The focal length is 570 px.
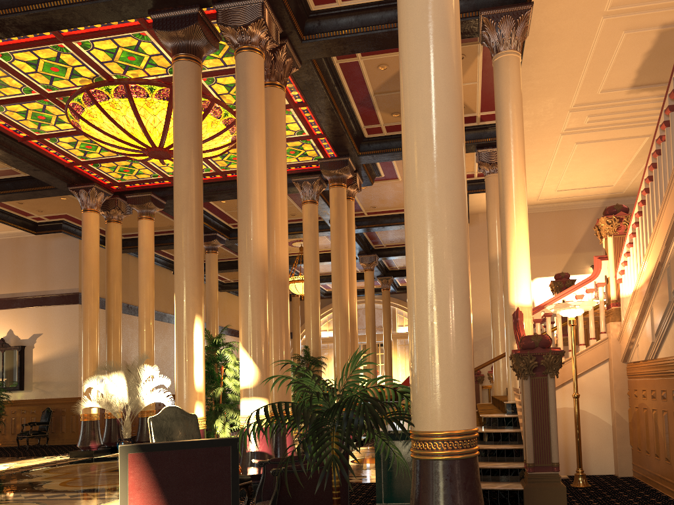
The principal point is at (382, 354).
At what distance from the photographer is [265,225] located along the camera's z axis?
22.8ft

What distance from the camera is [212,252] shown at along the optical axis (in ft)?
54.5

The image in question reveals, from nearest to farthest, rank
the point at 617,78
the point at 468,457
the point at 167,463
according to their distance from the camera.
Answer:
1. the point at 468,457
2. the point at 167,463
3. the point at 617,78

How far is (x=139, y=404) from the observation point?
1298cm

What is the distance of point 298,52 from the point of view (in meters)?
7.98

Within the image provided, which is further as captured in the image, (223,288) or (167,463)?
(223,288)

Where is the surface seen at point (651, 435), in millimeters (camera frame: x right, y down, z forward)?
(2832, 852, 5994)

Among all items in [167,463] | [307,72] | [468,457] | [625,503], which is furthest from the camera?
[307,72]

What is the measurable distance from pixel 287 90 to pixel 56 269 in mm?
10756

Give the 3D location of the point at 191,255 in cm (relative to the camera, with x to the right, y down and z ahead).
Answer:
(-232, -120, 694)

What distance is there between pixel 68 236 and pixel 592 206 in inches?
597

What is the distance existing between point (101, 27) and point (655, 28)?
7.84 meters

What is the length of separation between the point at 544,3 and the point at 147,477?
7.95 metres

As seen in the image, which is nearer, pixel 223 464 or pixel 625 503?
pixel 223 464

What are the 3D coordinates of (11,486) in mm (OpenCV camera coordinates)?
(-5313, 1902, 8246)

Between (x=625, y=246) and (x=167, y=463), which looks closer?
(x=167, y=463)

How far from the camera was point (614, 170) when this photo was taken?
46.5ft

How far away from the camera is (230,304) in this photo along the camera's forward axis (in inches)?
1059

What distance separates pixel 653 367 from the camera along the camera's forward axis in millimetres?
5822

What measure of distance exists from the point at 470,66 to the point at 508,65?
2009mm

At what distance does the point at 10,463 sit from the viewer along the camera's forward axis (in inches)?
457

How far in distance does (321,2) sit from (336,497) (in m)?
6.82

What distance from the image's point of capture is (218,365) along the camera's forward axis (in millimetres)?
7598
